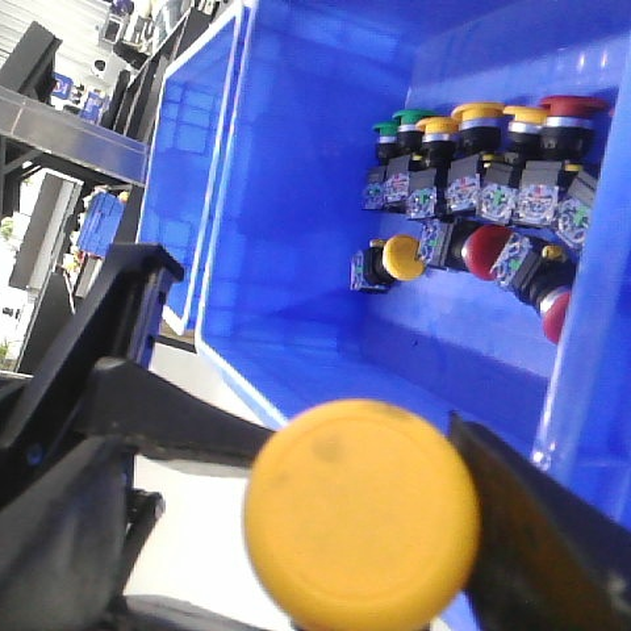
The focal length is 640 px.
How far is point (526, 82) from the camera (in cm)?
43.7
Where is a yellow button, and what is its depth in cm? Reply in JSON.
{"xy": [359, 513], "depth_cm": 8.8}
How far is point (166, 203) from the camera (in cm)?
92.3
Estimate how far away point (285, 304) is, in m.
0.59
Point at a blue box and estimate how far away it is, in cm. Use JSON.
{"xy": [287, 237], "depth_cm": 58.3}
